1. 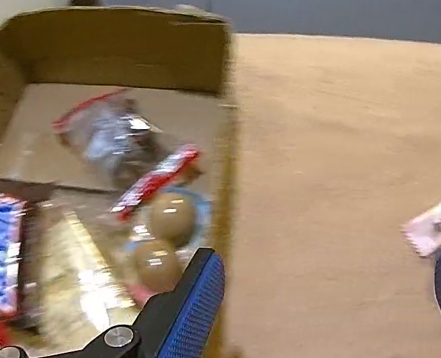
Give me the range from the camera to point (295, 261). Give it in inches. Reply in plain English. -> Estimated at 8.3in.
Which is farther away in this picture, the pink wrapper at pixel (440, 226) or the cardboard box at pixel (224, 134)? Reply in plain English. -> The cardboard box is more distant.
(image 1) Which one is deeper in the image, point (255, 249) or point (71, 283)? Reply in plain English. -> It would be point (255, 249).
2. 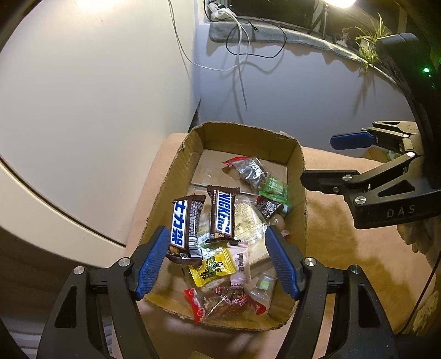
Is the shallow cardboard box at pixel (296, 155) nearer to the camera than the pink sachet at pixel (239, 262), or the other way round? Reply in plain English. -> That would be the pink sachet.
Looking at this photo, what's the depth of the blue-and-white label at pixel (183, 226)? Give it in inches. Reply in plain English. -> The blue-and-white label at pixel (183, 226) sits about 6.7in away.
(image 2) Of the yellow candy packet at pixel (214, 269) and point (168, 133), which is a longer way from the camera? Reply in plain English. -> Point (168, 133) is further.
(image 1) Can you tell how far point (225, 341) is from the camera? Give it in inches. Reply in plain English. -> Estimated at 7.7in.
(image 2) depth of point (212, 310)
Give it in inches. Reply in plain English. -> 4.8in from the camera.
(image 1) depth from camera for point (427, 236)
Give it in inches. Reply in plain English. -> Roughly 8.2in from the viewpoint.
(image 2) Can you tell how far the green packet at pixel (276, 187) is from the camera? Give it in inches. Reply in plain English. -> The camera is 9.4in from the green packet at pixel (276, 187).
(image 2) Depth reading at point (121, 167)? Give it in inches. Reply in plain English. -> Maybe 8.4in.
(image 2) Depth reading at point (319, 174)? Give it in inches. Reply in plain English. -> Roughly 4.6in.
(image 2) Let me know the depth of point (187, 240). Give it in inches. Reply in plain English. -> 6.4in, roughly.
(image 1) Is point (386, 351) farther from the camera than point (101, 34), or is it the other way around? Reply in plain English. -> Probably point (101, 34).
